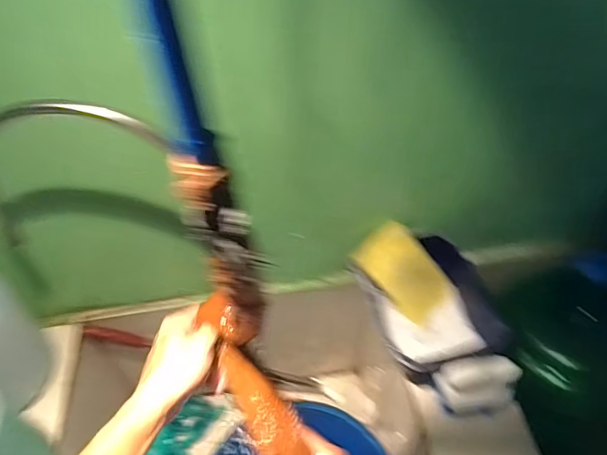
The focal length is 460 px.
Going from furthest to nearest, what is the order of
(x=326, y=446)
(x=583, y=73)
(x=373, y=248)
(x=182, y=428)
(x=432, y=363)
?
(x=182, y=428), (x=583, y=73), (x=373, y=248), (x=432, y=363), (x=326, y=446)

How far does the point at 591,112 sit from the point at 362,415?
2.378 ft

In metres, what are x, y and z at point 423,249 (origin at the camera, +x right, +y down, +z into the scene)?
(0.183, 0.034, 0.711)

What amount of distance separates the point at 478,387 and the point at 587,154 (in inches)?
20.97

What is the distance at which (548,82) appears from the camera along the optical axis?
0.876 metres

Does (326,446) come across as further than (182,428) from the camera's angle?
No

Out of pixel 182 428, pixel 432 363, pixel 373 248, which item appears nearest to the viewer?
pixel 432 363

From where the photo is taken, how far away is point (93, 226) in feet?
2.484

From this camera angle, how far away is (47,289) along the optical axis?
0.713 m

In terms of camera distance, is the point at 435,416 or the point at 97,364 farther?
the point at 97,364

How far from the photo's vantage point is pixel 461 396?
0.621m

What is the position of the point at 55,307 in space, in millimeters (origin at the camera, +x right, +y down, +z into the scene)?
(-405, 131, 735)

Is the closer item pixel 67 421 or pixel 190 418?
pixel 67 421

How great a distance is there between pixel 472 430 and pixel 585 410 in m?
0.453

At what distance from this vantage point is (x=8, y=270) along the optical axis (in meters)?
0.647

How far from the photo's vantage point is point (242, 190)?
66.8cm

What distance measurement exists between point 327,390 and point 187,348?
0.615m

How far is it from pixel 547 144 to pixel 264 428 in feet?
2.512

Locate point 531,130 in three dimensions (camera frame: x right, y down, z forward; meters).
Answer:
(0.441, -0.188, 0.910)

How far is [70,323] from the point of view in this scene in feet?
2.374

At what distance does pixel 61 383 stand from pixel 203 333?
0.373 m

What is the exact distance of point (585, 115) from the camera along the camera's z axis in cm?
86.2

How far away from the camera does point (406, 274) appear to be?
27.51 inches
